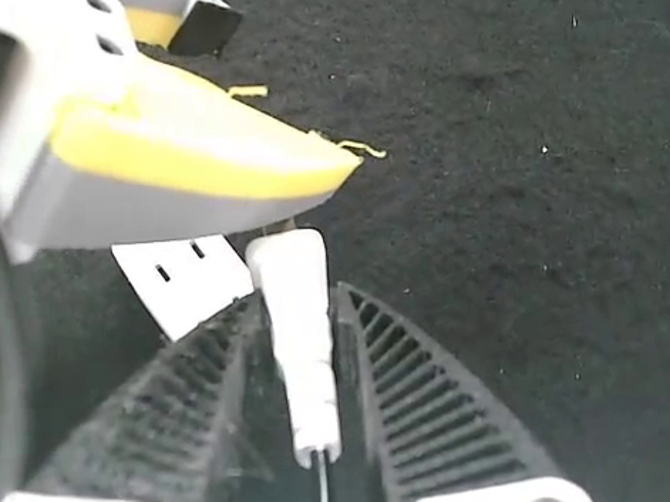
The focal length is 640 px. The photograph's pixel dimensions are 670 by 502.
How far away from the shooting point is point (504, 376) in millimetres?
213

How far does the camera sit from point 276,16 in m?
0.243

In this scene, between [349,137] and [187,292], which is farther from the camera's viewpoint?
[349,137]

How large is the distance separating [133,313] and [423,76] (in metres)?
0.135

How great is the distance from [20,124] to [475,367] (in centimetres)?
17.2

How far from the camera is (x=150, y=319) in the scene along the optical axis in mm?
206

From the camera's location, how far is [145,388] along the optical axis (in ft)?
0.317

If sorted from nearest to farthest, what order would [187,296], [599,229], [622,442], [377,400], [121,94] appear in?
1. [121,94]
2. [377,400]
3. [187,296]
4. [622,442]
5. [599,229]

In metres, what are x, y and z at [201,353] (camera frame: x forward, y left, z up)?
(0.106, 0.022, -0.017)

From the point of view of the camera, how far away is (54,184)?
0.071 metres

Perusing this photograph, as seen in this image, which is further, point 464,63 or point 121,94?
point 464,63

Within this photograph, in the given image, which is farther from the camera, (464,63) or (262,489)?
(464,63)

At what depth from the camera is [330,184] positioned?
11.5 centimetres

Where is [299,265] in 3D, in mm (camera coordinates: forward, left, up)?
(127, 7, -3)

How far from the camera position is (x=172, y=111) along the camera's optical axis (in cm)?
8.3

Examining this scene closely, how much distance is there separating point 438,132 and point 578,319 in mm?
82

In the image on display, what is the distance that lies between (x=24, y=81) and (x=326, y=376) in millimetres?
73

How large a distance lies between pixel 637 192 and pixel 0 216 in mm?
225

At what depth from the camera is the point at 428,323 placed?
215 mm

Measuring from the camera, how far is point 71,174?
0.234 ft

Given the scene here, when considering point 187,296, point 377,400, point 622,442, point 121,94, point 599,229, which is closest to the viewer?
point 121,94

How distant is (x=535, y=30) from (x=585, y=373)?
13.6cm

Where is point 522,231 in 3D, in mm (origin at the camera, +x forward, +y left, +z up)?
(229, -67, 7)
